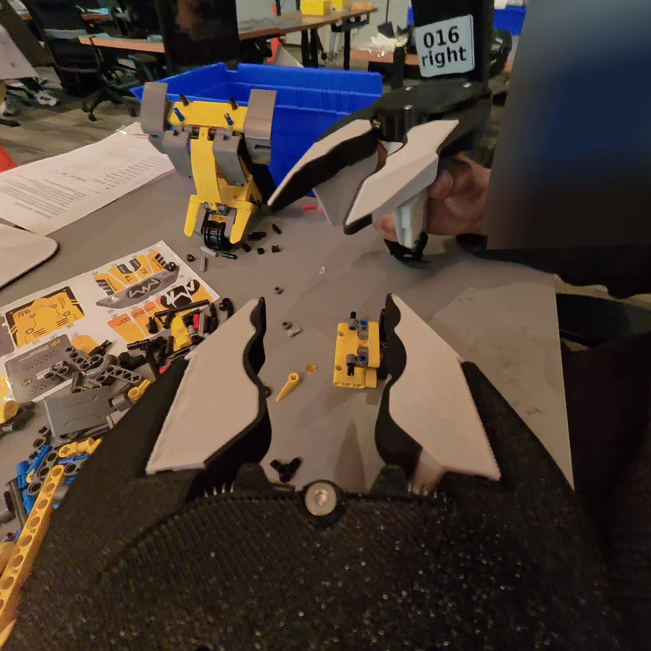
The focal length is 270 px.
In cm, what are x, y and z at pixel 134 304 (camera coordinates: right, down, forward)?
(-17.9, -2.0, 25.6)

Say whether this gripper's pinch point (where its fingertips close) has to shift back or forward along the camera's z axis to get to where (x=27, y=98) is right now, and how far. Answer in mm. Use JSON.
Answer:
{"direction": "forward", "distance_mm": 2990}

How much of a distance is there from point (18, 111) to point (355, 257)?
4.857 metres

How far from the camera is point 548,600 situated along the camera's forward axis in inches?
1.59

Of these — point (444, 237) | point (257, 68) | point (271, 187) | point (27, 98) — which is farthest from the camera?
point (27, 98)

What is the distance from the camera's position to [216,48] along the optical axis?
1.557m

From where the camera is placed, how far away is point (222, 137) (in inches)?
9.59

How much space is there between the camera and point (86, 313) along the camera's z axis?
0.811ft

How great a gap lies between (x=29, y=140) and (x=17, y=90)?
1492mm

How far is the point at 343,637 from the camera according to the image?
0.037 m

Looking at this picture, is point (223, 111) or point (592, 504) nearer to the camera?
point (592, 504)

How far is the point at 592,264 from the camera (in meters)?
0.259

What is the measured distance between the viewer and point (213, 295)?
0.262 metres

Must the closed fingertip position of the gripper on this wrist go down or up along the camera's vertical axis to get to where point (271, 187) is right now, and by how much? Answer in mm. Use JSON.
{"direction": "up", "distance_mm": 160}

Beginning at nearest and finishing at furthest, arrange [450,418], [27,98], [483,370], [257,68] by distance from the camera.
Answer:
[450,418] → [483,370] → [257,68] → [27,98]

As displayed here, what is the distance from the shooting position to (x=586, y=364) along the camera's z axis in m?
0.226

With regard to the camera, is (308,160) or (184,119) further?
(184,119)

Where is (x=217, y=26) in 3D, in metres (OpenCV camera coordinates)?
(-0.592, -1.644, 1.502)

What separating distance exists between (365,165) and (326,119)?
14.5cm

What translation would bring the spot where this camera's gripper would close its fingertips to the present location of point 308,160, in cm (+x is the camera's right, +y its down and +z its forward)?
(-1.1, -8.9, 1.9)

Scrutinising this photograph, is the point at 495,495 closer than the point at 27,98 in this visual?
Yes

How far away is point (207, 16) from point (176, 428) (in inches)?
87.88

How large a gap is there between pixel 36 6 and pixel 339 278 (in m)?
4.252

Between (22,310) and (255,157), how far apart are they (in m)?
0.256

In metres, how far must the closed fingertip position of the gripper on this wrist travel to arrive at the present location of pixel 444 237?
0.240

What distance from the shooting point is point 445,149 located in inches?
5.81

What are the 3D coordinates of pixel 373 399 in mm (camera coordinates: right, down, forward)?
(35, 54, 198)
